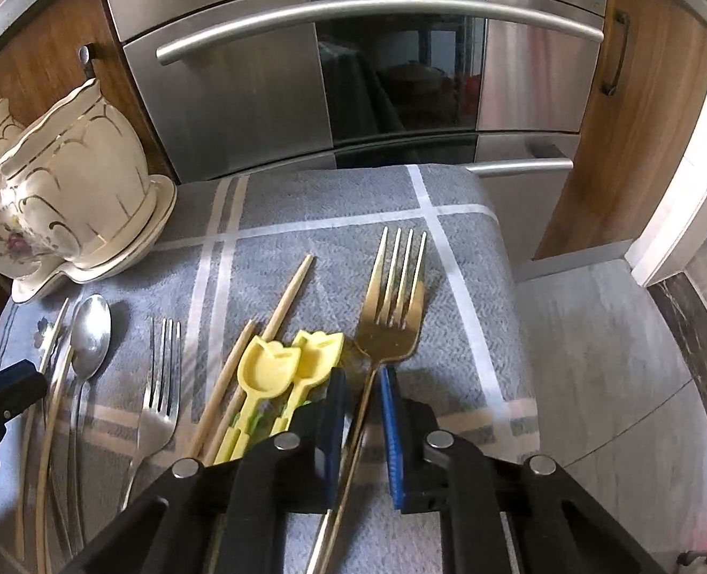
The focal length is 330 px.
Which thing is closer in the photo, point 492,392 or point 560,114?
point 492,392

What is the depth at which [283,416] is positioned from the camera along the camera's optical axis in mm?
118

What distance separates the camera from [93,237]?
0.142m

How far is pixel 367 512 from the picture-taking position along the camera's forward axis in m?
0.098

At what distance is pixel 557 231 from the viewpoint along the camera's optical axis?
0.589 meters

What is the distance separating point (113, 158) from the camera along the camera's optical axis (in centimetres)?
13.3

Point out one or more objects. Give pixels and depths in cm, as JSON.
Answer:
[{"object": "slippery gold fork", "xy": [387, 341], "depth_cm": 13.7}]

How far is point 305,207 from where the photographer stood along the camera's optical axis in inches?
7.64

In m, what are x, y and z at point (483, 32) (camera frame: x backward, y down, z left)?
(-0.272, -0.295, -0.146)

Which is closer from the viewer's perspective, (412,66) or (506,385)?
(506,385)

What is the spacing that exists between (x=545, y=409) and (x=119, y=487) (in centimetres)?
70.7

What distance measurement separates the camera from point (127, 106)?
26.1cm

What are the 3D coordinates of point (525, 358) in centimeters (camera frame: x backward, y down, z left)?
(-12.7, 3.1, -7.5)

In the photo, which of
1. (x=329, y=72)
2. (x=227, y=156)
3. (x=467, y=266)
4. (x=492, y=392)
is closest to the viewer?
(x=492, y=392)

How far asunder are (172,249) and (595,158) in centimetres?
63.4

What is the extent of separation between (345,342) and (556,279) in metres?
0.803

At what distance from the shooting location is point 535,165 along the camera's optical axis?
38.3 cm

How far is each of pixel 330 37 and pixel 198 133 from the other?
18.2 centimetres
